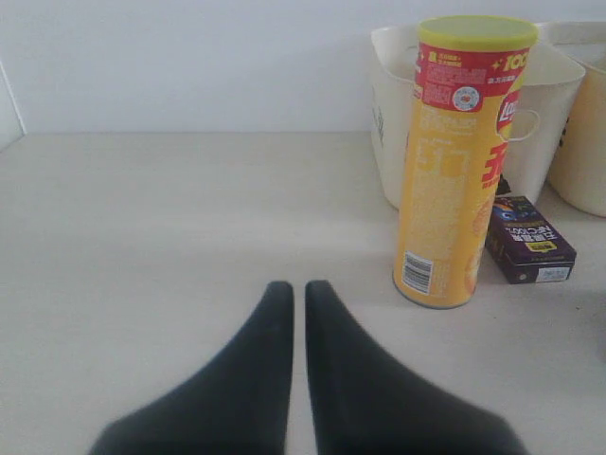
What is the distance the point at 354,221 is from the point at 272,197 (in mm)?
102

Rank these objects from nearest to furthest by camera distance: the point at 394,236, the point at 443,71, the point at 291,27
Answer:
the point at 443,71 → the point at 394,236 → the point at 291,27

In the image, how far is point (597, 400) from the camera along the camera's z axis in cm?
29.6

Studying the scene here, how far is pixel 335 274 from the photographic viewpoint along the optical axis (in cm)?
40.5

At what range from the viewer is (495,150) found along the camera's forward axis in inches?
11.91

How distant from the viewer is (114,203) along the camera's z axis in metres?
0.52

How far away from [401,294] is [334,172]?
0.728 feet

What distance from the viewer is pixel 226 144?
64.9cm

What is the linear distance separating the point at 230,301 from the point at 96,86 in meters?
0.43

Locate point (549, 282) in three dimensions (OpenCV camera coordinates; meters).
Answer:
(0.206, 0.063, 0.389)

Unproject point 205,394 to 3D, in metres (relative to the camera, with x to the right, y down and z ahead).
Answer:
(-0.013, 0.026, 0.065)

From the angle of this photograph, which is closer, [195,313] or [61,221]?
[195,313]

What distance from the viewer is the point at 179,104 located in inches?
26.15

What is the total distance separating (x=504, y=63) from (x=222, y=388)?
0.26 metres

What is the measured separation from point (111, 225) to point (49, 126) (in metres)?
0.30

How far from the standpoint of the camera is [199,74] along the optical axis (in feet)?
2.10

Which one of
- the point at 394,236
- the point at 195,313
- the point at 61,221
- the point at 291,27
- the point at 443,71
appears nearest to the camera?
the point at 443,71

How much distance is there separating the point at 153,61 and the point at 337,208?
0.34 metres

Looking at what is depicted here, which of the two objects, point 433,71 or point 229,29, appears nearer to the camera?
point 433,71

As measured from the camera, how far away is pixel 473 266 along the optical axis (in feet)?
1.16

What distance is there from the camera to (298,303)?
10.9 centimetres

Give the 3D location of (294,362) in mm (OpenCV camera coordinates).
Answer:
(-2, 35, 105)

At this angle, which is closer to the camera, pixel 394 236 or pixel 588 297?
pixel 588 297
